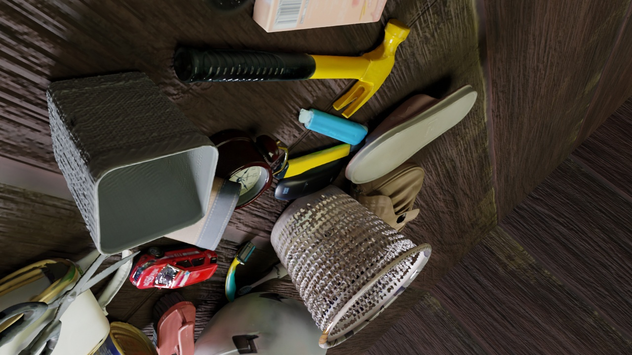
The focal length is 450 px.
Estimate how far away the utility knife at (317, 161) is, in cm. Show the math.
Edge pixels: (281, 170), (359, 147)
Actual span across the view ≈ 12.0 cm
Apparent span = √((359 - 281)² + (170 - 147)²) = 81 px
Distance from the camera = focal length · actual span / apparent span = 450 · 12.0 / 81 = 66.7 cm
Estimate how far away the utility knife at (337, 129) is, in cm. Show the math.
Edge pixels: (299, 114), (364, 137)
Actual span across the view ≈ 9.6 cm
Apparent span = √((364 - 299)² + (137 - 114)²) = 69 px
Distance from the camera = focal length · actual span / apparent span = 450 · 9.6 / 69 = 62.6 cm
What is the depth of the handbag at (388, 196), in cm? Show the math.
Edge pixels: (351, 187), (421, 187)
Actual span across the view ≈ 13.2 cm
Apparent span = 421 - 351 = 70 px
Distance from the camera = focal length · actual span / apparent span = 450 · 13.2 / 70 = 84.9 cm
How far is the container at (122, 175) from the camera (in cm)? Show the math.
Edge pixels: (102, 75), (167, 234)
Actual span across the view ≈ 13.6 cm
Apparent span = √((167 - 102)² + (234 - 75)²) = 172 px
Distance from the camera = focal length · actual span / apparent span = 450 · 13.6 / 172 = 35.6 cm
